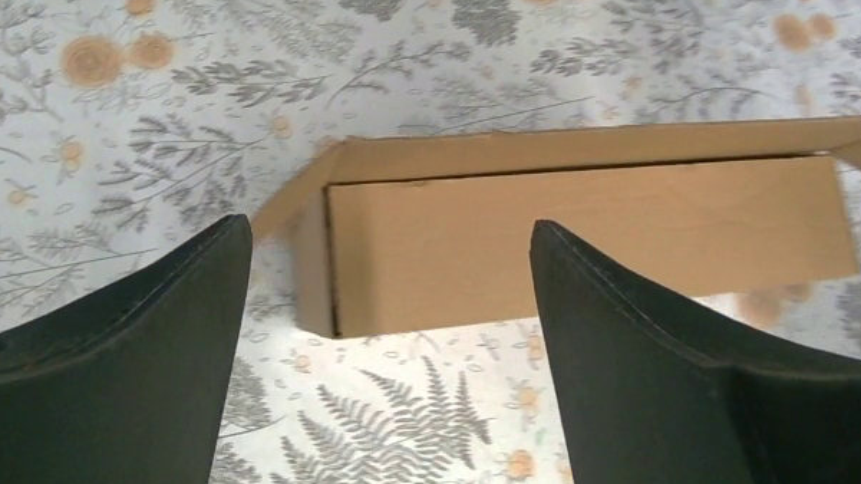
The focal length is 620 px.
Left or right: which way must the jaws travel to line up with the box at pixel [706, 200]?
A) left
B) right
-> B
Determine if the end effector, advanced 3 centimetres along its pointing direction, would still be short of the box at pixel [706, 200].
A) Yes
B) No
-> A
